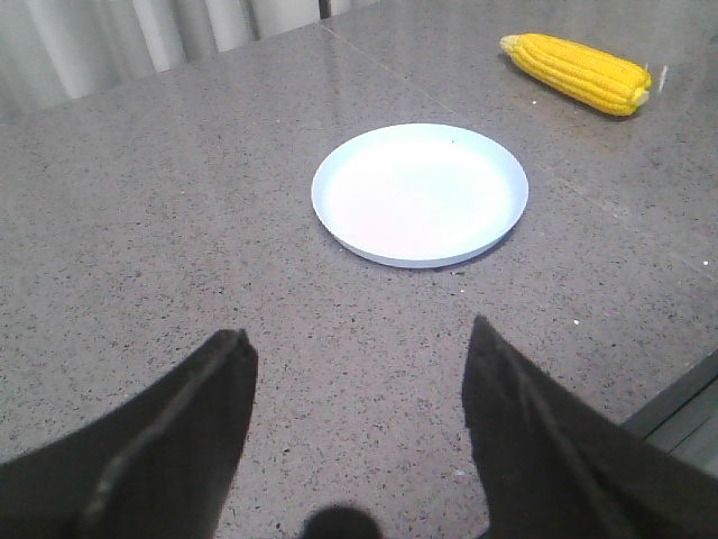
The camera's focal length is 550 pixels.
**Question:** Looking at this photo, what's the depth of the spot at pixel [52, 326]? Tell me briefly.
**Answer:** The depth at the spot at pixel [52, 326] is 41.3cm.

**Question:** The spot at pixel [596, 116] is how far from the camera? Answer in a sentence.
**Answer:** Along the camera's viewing axis, the spot at pixel [596, 116] is 55.5cm out.

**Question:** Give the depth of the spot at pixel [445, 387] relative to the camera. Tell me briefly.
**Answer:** The spot at pixel [445, 387] is at a depth of 35.2cm.

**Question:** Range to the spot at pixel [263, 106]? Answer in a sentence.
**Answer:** The distance between the lens and the spot at pixel [263, 106] is 62.1cm.

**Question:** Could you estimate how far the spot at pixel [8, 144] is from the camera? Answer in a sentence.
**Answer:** The range from the camera to the spot at pixel [8, 144] is 60.4cm.

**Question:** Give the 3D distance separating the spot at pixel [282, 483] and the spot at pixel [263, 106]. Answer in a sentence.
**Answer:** As the crow flies, the spot at pixel [282, 483] to the spot at pixel [263, 106] is 42.7cm.

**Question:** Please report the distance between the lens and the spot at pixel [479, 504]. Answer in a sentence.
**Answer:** The distance between the lens and the spot at pixel [479, 504] is 29.9cm.

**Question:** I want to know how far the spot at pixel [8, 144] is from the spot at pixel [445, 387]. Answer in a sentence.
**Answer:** The distance separating the spot at pixel [8, 144] and the spot at pixel [445, 387] is roughly 54.3cm.

